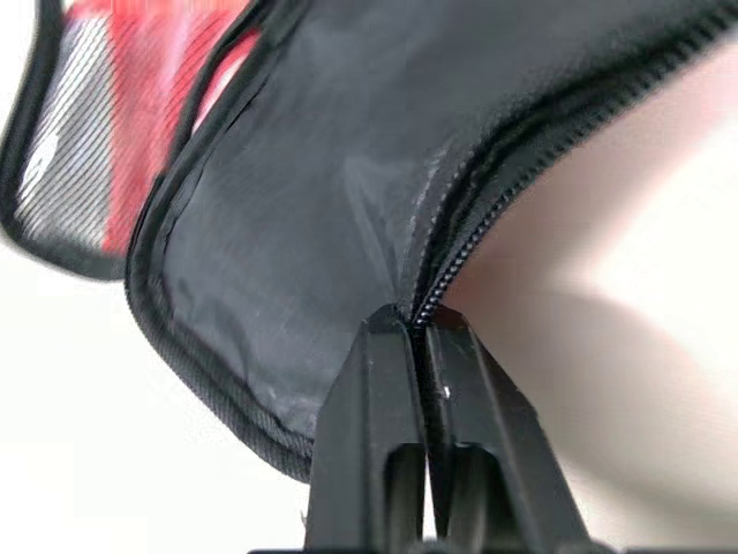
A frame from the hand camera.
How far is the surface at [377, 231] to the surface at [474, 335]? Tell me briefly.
Estimated: 4.6 cm.
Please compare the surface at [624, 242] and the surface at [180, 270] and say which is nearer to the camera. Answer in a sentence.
The surface at [624, 242] is closest.
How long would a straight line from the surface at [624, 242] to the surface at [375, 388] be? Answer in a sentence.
It's about 6.3 cm.
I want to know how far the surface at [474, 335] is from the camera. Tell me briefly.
7.7 cm from the camera.
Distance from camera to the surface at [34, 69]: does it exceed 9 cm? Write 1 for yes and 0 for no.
1
